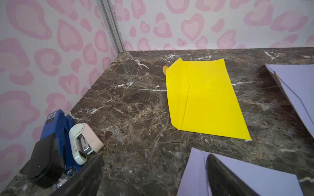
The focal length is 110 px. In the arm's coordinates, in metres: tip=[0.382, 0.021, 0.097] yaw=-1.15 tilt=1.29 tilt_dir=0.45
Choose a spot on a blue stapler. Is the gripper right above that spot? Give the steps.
Blue stapler: at (56, 122)
Going straight down, the gripper lands at: (159, 183)
Gap right in the picture ≈ -0.181 m
Gap up in the picture ≈ 0.080 m
Picture right, in the arm's axes = (cos(yaw), sin(yaw)) = (cos(-1.15), sin(-1.15)) = (0.408, -0.913)
Picture up, in the arm's axes = (-sin(yaw), cos(yaw)) = (0.913, 0.408)
Move = gap right × picture right + gap up × picture up = -0.181 × (0.408, -0.913) + 0.080 × (0.913, 0.408) = (-0.001, 0.198) m
Target = tip + move = (0.382, 0.021) + (-0.001, 0.198) = (0.381, 0.219) m
Length of the move = √((-0.001)² + 0.198²) = 0.198 m
Lined up (within 0.02 m)? 0.198 ≥ 0.02, so no
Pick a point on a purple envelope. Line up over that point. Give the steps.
Purple envelope: at (254, 178)
Going straight down, the gripper lands at: (159, 183)
Gap right in the picture ≈ 0.123 m
Gap up in the picture ≈ 0.002 m
Picture right, in the arm's axes = (cos(yaw), sin(yaw)) = (cos(-1.15), sin(-1.15)) = (0.408, -0.913)
Picture up, in the arm's axes = (-sin(yaw), cos(yaw)) = (0.913, 0.408)
Move = gap right × picture right + gap up × picture up = 0.123 × (0.408, -0.913) + 0.002 × (0.913, 0.408) = (0.052, -0.111) m
Target = tip + move = (0.382, 0.021) + (0.052, -0.111) = (0.434, -0.090) m
Length of the move = √(0.052² + (-0.111)²) = 0.123 m
Lined up before moving (within 0.02 m)? 0.123 ≥ 0.02, so no
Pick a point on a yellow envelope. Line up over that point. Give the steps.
Yellow envelope: at (203, 98)
Going straight down, the gripper lands at: (159, 183)
Gap right in the picture ≈ 0.100 m
Gap up in the picture ≈ 0.132 m
Picture right, in the arm's axes = (cos(yaw), sin(yaw)) = (cos(-1.15), sin(-1.15)) = (0.408, -0.913)
Picture up, in the arm's axes = (-sin(yaw), cos(yaw)) = (0.913, 0.408)
Move = gap right × picture right + gap up × picture up = 0.100 × (0.408, -0.913) + 0.132 × (0.913, 0.408) = (0.161, -0.037) m
Target = tip + move = (0.382, 0.021) + (0.161, -0.037) = (0.543, -0.016) m
Length of the move = √(0.161² + (-0.037)²) = 0.165 m
Lined up before moving (within 0.02 m)? 0.165 ≥ 0.02, so no
